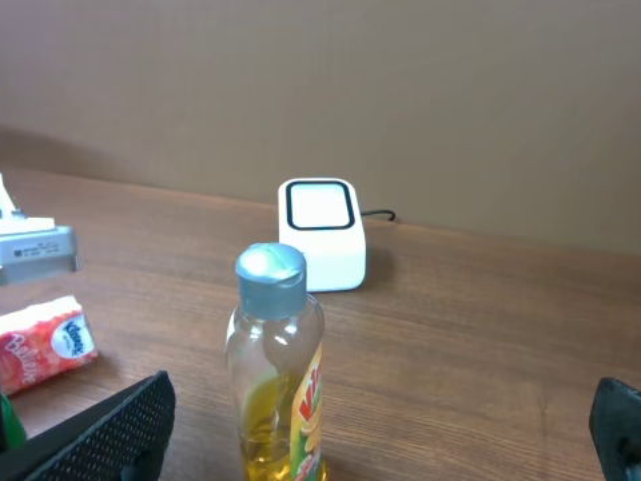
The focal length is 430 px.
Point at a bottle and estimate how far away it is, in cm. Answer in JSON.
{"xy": [275, 329], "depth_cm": 19.4}
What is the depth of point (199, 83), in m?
0.626
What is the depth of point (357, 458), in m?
0.286
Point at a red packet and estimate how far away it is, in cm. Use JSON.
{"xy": [42, 338], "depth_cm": 31.1}
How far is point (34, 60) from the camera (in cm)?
67.0
